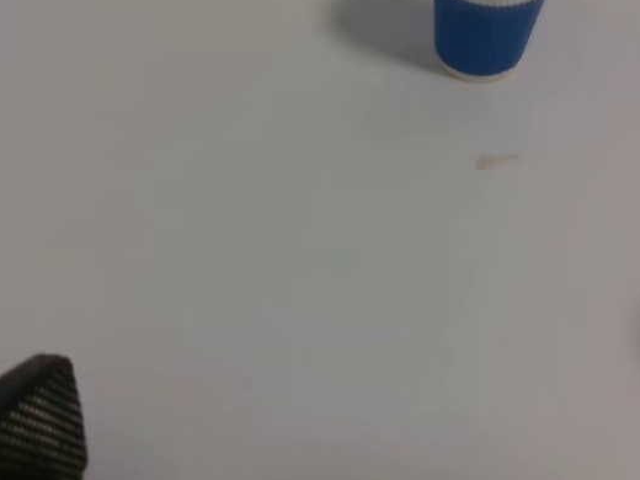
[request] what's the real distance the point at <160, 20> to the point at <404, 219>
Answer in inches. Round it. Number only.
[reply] 9
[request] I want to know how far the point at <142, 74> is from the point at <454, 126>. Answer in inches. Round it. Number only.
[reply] 8
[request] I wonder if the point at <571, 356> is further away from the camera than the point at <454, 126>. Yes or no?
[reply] No
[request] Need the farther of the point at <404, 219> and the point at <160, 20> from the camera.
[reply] point at <160, 20>
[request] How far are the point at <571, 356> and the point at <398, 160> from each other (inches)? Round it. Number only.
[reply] 6
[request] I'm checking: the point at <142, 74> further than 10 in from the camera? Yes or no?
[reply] Yes
